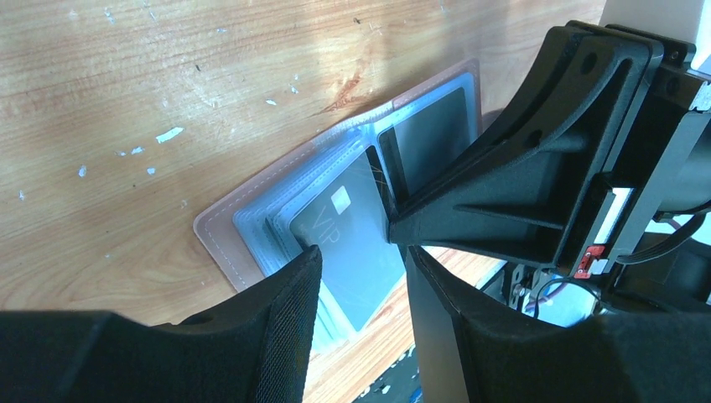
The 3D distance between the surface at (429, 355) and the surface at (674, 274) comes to 13 inches.
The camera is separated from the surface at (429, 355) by 4 inches.
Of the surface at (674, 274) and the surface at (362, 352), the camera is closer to the surface at (362, 352).
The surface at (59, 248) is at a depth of 4 inches.
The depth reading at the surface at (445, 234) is 7 inches.
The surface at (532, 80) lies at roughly 6 inches from the camera.
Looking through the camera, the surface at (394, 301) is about 10 inches away.
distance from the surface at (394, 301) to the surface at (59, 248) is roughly 7 inches
